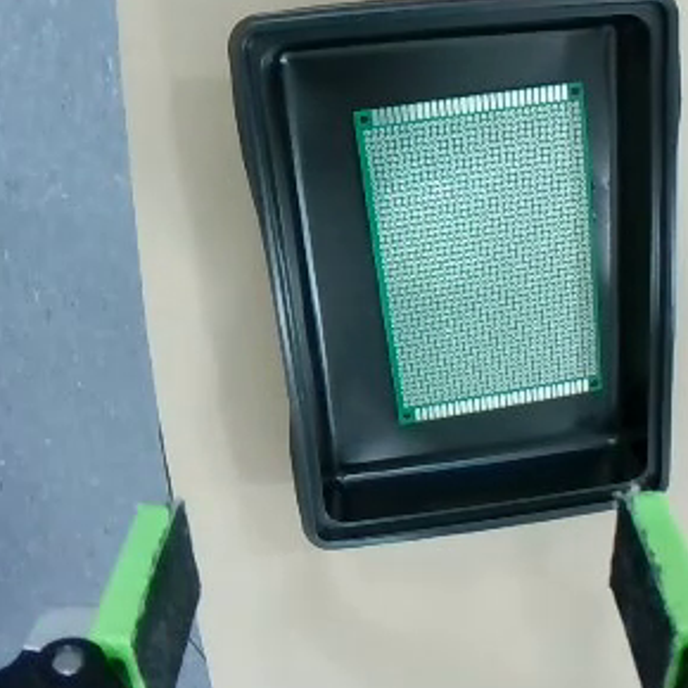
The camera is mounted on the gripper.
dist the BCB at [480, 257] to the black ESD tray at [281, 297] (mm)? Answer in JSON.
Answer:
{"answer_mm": 76}
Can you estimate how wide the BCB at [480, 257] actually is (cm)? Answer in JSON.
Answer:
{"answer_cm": 7.9}
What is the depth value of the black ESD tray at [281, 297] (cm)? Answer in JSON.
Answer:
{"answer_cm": 26.5}
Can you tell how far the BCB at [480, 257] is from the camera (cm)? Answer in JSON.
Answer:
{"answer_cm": 30.1}
